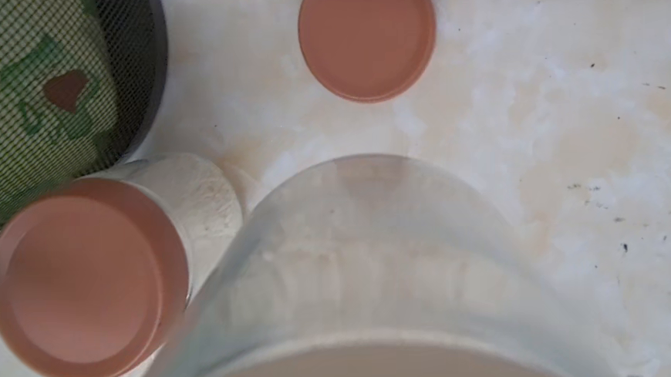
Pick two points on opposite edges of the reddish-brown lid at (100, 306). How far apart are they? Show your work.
Real size ≈ 7.9 cm
Edges: (45, 196), (131, 368)
Size in pixels = √((131 − 45)² + (368 − 196)²) = 192 px
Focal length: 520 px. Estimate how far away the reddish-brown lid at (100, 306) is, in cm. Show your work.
Distance = focal length × real size ÷ size in pixels = 520 × 7.9 ÷ 192 = 21.4 cm
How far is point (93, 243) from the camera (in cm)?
22.0
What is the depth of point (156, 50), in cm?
31.1
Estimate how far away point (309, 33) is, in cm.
30.3
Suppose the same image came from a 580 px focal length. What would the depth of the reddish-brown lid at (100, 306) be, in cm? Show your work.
Distance = focal length × real size ÷ size in pixels = 580 × 7.9 ÷ 192 = 23.9 cm
